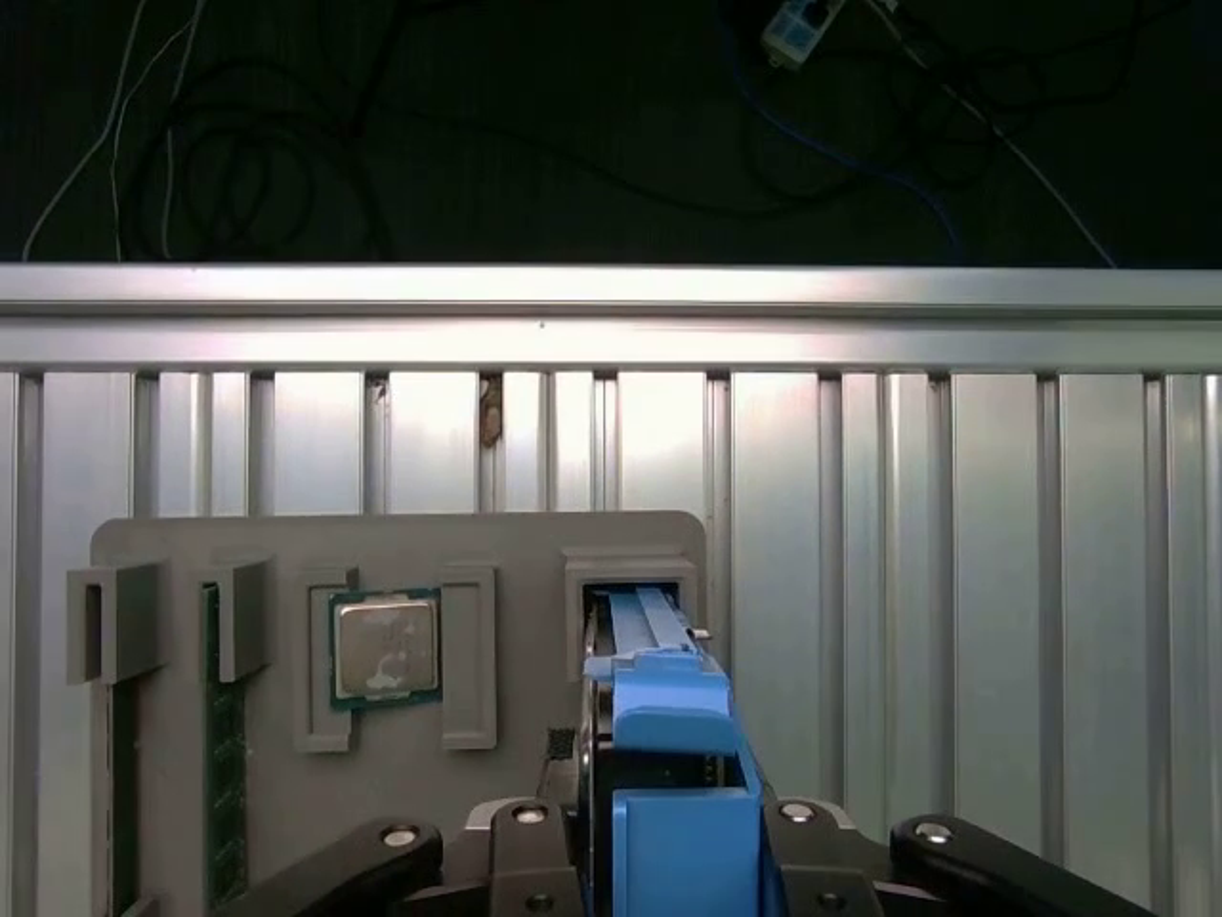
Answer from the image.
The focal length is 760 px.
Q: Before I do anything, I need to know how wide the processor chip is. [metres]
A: About 0.033 m
